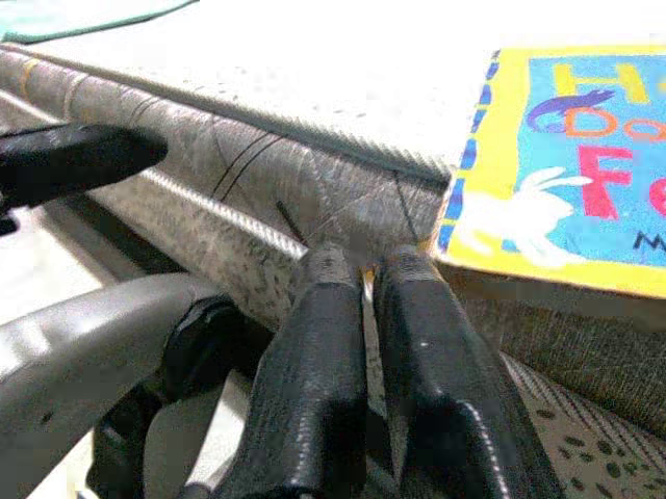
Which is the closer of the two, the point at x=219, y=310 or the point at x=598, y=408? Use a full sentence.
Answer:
Of the point at x=219, y=310 and the point at x=598, y=408, the one in front from the camera's view is the point at x=598, y=408.
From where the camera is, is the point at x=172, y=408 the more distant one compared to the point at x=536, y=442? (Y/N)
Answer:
Y
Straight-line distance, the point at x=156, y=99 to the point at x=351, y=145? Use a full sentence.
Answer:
The point at x=351, y=145 lies at a distance from the point at x=156, y=99 of about 8.1 in.
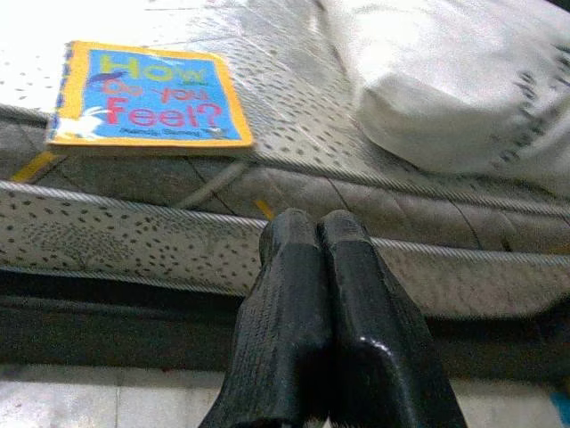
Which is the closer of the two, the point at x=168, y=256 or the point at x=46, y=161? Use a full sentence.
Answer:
Of the point at x=168, y=256 and the point at x=46, y=161, the one in front from the camera's view is the point at x=46, y=161.
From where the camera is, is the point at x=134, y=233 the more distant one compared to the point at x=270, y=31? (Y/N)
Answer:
N
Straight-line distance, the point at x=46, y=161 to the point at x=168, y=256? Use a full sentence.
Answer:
The point at x=168, y=256 lies at a distance from the point at x=46, y=161 of about 4.9 in.
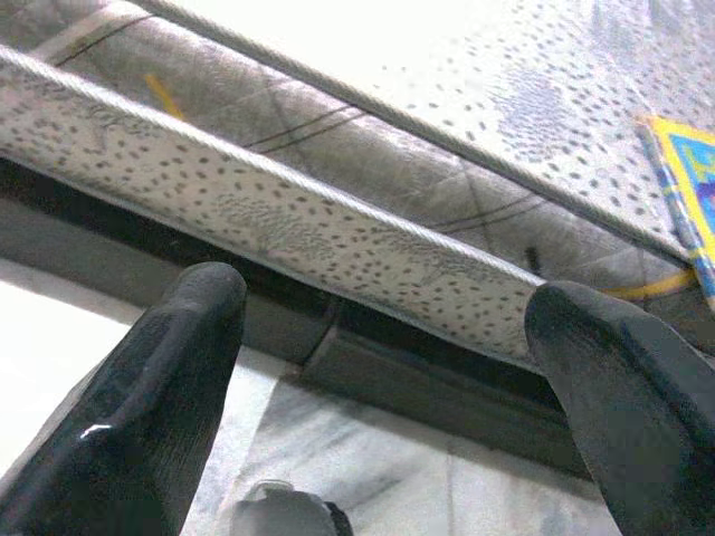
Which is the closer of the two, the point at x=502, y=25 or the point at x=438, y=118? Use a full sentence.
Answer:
Of the point at x=502, y=25 and the point at x=438, y=118, the one in front from the camera's view is the point at x=438, y=118.
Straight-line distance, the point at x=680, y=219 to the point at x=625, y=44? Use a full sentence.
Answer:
The point at x=625, y=44 lies at a distance from the point at x=680, y=219 of about 9.3 in.
